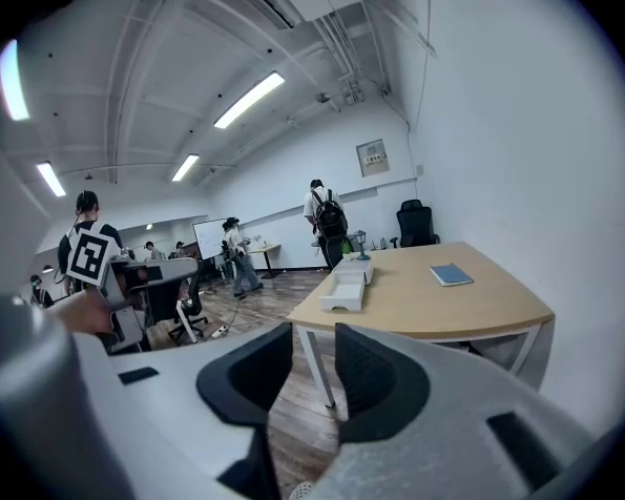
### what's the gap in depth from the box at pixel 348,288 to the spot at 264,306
1.62 m.

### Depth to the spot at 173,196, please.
3.63 m.

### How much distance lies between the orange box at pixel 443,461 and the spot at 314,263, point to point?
Not visible.

